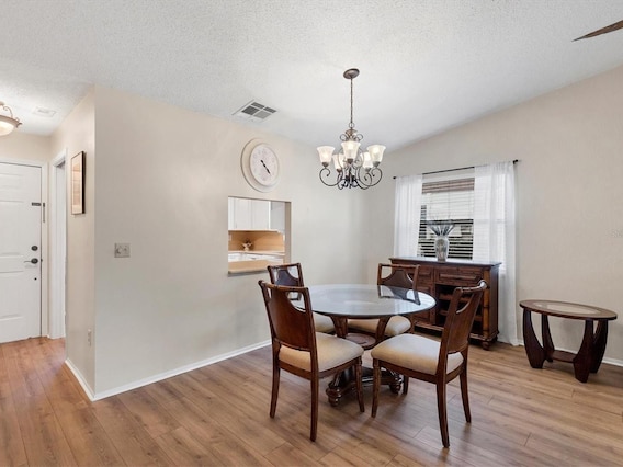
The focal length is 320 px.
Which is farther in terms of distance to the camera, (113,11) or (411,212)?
(411,212)

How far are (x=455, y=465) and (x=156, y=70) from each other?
3.25 metres

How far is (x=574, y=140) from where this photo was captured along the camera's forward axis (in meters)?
3.51

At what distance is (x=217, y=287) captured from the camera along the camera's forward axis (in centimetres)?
319

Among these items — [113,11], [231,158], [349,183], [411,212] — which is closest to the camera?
[113,11]

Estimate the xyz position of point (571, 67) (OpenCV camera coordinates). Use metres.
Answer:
(2.48, -1.59, 3.16)

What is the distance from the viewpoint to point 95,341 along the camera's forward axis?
2.39 metres

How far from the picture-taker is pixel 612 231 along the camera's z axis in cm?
330

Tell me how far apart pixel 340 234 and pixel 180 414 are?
122 inches

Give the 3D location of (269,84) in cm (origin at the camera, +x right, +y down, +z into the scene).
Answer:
(-37, -128, 274)

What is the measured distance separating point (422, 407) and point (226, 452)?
4.69ft

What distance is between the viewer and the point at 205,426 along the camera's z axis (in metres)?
2.09

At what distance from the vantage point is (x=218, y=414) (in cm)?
223

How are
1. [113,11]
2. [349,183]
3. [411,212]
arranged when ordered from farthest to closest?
[411,212]
[349,183]
[113,11]

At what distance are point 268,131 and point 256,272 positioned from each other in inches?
64.3

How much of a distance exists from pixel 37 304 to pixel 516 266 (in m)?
5.70

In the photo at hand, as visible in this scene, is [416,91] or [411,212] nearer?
[416,91]

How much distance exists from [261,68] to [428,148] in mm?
2876

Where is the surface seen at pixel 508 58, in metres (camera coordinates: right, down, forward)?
(1.69, -1.51, 2.83)

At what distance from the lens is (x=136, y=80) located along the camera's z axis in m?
2.44

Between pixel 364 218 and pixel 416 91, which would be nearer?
pixel 416 91

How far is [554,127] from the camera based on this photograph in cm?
361

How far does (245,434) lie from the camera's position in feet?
6.63
